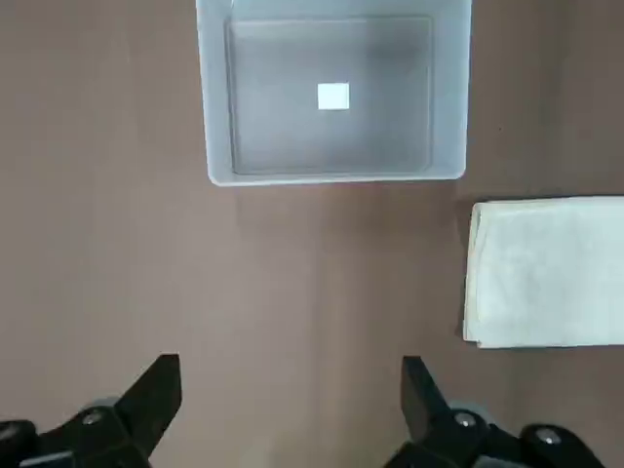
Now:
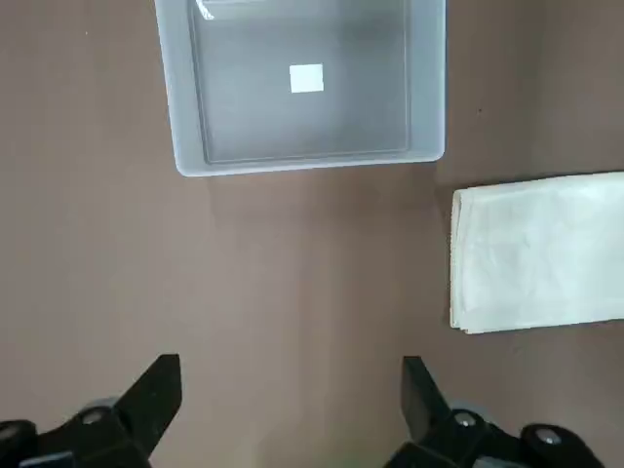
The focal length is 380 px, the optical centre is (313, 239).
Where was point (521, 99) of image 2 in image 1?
[539, 121]
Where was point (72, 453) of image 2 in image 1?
on the gripper
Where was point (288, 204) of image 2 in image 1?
[311, 215]
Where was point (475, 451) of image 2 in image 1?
on the gripper
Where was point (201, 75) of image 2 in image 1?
[233, 91]
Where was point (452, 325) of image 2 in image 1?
[465, 337]
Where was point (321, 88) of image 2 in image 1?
[346, 106]
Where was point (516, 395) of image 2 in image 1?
[529, 411]
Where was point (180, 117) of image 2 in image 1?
[215, 130]
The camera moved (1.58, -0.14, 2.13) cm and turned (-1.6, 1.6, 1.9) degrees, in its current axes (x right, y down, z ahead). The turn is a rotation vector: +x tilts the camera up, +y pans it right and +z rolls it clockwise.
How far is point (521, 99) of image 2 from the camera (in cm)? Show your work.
In image 1: (539, 121)
Lens distortion: small
Without the rotation = (539, 121) rotated by (1.6, -1.6, -1.9) degrees = (523, 104)
Parallax in y = 104 - 99 = 5 px, too small to triangulate
Depth by eye ≈ 54.9 cm
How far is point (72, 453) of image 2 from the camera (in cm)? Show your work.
In image 1: it moves with the camera, so can't triangulate
Depth by eye ≈ 8.3 cm
